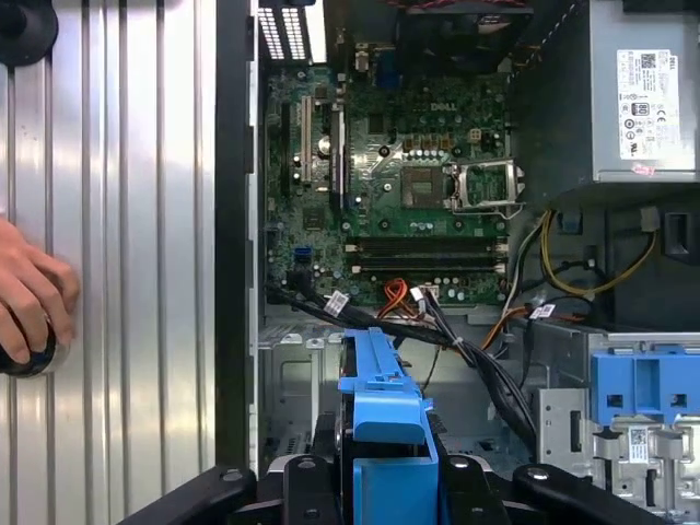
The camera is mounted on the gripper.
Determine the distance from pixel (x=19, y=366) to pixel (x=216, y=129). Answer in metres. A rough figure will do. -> 0.32 m
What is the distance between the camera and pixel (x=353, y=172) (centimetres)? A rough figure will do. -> 44 cm
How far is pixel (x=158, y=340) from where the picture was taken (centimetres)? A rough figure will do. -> 45 cm
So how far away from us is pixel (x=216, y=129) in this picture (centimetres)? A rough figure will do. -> 28 cm
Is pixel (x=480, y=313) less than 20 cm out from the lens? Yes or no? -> no
